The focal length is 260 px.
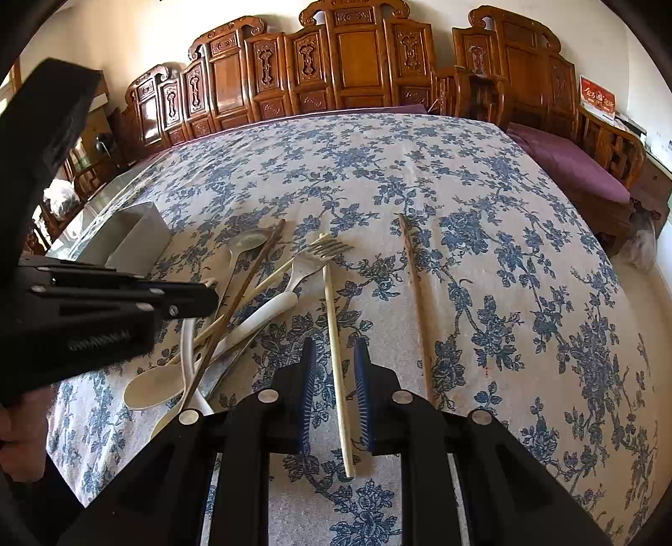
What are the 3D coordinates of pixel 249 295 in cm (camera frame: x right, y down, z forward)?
(-7.0, 1.8, 20.2)

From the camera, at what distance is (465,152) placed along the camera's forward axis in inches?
13.86

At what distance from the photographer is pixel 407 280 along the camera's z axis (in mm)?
193

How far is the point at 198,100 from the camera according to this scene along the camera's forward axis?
44.50 inches

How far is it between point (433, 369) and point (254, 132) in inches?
25.74

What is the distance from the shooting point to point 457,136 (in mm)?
406

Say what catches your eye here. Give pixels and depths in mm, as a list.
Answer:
- brown chopstick (414, 286): 188 mm

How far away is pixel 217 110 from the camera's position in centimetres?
115.6

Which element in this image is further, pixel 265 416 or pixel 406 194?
pixel 406 194

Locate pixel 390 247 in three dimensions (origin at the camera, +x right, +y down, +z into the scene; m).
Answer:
(0.047, -0.022, 0.219)

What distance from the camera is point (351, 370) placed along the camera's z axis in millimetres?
151

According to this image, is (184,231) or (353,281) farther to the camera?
(184,231)

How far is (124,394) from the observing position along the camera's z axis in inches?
4.96

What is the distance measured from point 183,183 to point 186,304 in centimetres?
40.9

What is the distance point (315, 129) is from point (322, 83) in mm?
797

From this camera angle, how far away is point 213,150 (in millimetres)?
530

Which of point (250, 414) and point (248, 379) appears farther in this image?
point (248, 379)

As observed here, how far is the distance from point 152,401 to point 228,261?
14.5cm
